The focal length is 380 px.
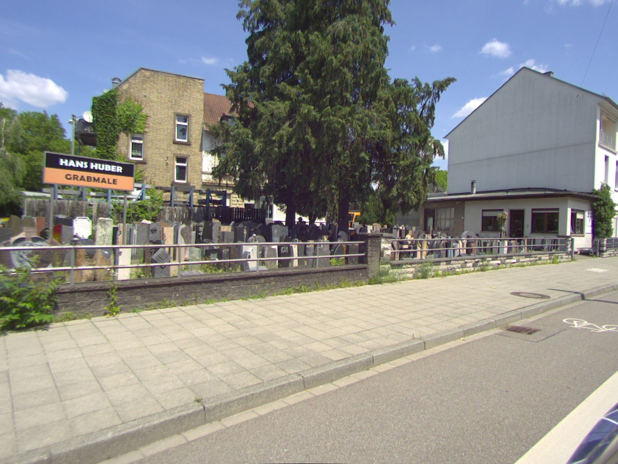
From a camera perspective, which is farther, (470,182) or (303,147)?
(470,182)

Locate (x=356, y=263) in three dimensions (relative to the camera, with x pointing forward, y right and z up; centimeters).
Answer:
(861, 106, -68)

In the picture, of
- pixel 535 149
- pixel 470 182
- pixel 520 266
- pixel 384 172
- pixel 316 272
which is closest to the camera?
pixel 316 272

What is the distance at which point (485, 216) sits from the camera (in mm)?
27601

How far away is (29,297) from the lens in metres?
4.60

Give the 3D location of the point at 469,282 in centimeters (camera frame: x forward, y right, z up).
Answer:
(967, 404, -122)

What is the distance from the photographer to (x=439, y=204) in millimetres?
31218

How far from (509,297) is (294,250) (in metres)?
5.70

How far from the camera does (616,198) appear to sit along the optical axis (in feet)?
88.5

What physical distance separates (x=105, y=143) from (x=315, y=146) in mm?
20566

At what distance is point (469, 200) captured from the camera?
28.6m

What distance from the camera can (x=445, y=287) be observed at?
8.76 m

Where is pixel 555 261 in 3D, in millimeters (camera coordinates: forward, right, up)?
(16147, 10323, -1180)

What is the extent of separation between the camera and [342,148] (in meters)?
13.3

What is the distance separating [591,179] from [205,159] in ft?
91.2

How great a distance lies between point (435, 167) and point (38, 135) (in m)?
83.0

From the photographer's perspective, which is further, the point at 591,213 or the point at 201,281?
the point at 591,213

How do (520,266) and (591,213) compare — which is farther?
(591,213)

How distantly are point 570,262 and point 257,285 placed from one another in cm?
1546

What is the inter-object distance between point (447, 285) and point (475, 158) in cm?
2927

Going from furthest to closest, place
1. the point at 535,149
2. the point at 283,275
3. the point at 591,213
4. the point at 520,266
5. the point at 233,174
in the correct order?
the point at 535,149, the point at 591,213, the point at 233,174, the point at 520,266, the point at 283,275

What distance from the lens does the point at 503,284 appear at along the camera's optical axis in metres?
9.57

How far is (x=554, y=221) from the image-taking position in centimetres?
2833
